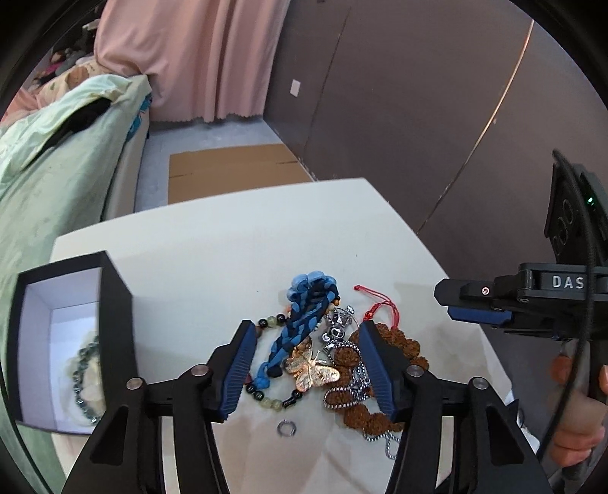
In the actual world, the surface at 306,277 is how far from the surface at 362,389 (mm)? approx. 96 millimeters
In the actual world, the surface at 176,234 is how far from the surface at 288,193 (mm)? approx. 139 millimeters
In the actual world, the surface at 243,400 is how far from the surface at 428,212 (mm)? approx. 658 millimeters
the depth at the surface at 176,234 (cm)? approx. 20.2 centimeters
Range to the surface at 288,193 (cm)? approx. 27.4 centimeters
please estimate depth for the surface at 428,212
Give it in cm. approx. 60.2 centimeters
